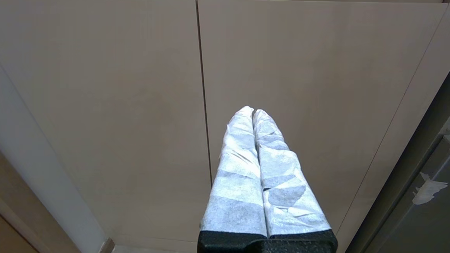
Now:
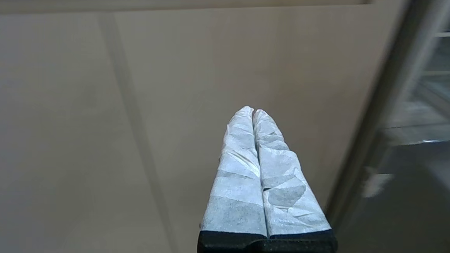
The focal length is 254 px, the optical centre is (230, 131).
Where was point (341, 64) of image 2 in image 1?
[407, 64]
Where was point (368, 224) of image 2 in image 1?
[416, 233]
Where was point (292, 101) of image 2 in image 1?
[351, 96]
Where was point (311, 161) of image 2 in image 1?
[361, 159]
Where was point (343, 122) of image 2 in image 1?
[401, 123]
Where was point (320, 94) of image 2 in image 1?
[381, 93]
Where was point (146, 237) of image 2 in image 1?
[192, 212]
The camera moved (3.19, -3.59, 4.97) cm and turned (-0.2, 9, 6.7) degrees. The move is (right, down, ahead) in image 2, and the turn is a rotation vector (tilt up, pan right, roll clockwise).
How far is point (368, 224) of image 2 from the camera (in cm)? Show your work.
In image 1: (416, 233)
Lens distortion: small
Corrected for the turn = (416, 233) rotated by (0.2, -9, -6.7) degrees = (370, 204)
Disparity in y = 204 − 224 = -20 px
Pixels from centre = 204 − 131 = 73 px
Depth = (focal length × move down − pixels from centre × move ahead) ÷ disparity = (254 × (-3.59) − 73 × 4.97) ÷ (-20) = (-911.86 − 362.81) ÷ (-20) = -1274.67 ÷ (-20) = 63.7 cm
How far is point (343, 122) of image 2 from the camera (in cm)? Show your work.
In image 1: (401, 123)
Lens distortion: small
Corrected for the turn = (401, 123) rotated by (0.2, -9, -6.7) degrees = (346, 107)
Disparity in y = 107 − 122 = -15 px
Pixels from centre = 107 − 131 = -24 px
Depth = (focal length × move down − pixels from centre × move ahead) ÷ disparity = (254 × (-3.59) − (-24) × 4.97) ÷ (-15) = (-911.86 − (-119.28)) ÷ (-15) = -792.58 ÷ (-15) = 52.8 cm
